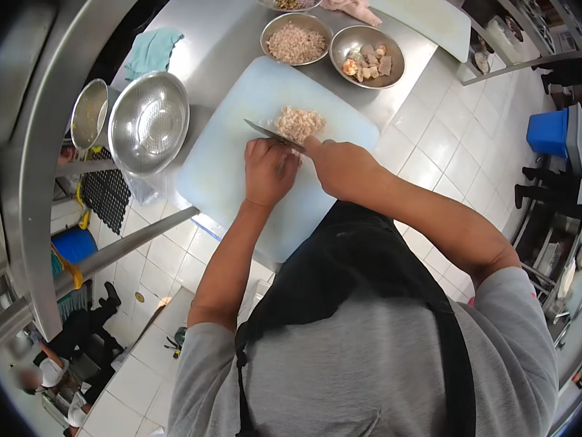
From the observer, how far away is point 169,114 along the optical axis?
17.47 inches

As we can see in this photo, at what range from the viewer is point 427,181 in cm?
127.9

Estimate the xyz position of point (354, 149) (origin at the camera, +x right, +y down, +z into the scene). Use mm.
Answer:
(95, -104, 316)

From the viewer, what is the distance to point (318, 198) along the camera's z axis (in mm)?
486

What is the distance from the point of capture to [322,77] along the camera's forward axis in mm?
451

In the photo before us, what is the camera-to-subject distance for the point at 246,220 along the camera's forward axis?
16.41 inches

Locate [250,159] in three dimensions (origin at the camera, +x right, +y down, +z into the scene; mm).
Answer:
(-78, -113, 416)

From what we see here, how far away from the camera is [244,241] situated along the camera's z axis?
409 mm

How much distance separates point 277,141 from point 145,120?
365 mm

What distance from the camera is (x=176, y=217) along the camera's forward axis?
43.7 centimetres

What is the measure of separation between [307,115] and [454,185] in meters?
1.433

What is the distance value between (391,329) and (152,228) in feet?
1.303

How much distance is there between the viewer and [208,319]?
31.9 centimetres

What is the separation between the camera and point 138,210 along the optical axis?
1.373 m

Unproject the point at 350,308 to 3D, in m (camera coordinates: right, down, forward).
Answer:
(0.061, 0.095, 0.215)
